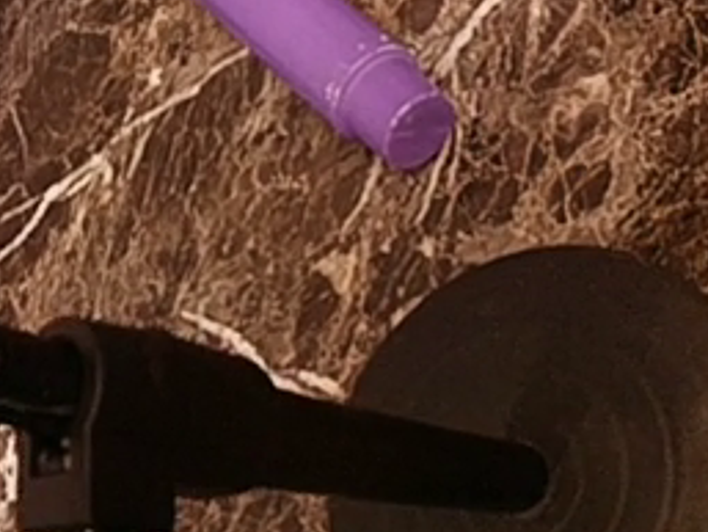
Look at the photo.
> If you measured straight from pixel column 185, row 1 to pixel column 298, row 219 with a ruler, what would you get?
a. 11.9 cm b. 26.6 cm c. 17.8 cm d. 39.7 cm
a. 11.9 cm
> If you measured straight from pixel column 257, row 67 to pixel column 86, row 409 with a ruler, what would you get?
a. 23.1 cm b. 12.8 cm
a. 23.1 cm
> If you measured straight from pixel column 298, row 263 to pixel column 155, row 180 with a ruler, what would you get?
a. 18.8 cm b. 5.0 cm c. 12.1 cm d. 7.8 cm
d. 7.8 cm
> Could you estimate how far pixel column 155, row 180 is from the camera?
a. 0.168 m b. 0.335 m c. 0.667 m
b. 0.335 m
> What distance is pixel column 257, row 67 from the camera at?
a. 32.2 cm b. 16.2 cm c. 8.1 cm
a. 32.2 cm
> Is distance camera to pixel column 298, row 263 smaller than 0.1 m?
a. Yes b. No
b. No
